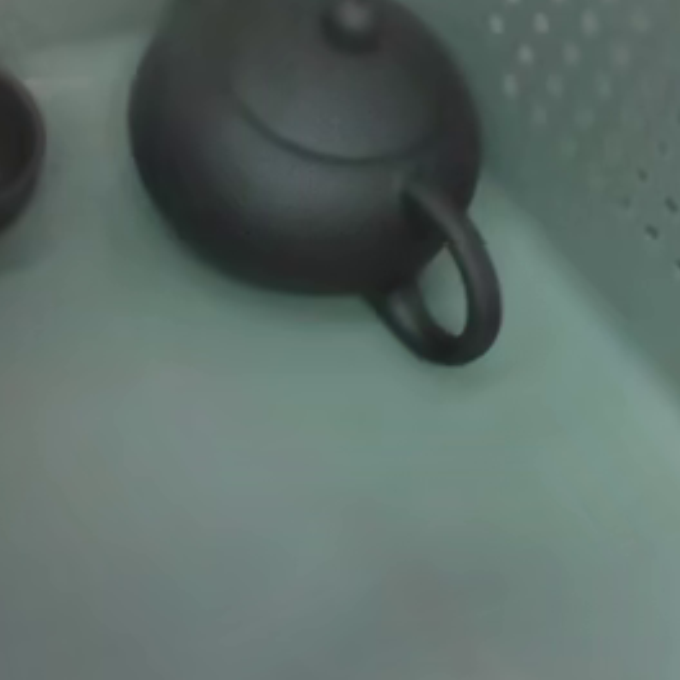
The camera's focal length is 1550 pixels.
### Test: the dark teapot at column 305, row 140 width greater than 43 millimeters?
yes

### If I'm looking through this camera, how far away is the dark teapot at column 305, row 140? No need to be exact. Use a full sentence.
From the viewpoint of this photo, the dark teapot at column 305, row 140 is 330 millimeters away.

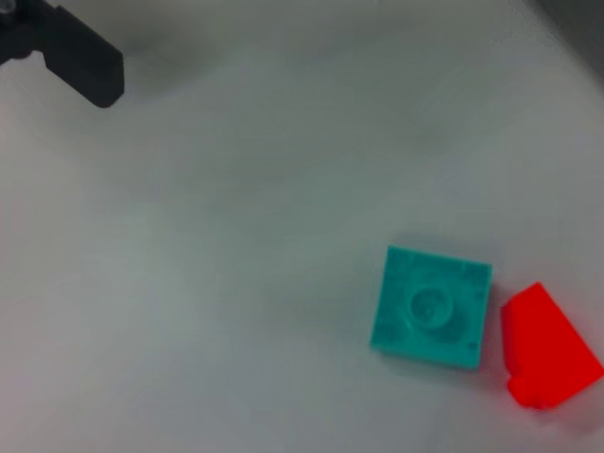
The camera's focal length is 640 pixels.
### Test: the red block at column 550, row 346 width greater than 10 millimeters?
yes

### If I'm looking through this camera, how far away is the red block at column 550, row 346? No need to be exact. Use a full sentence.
From the viewpoint of this photo, the red block at column 550, row 346 is 190 millimeters away.

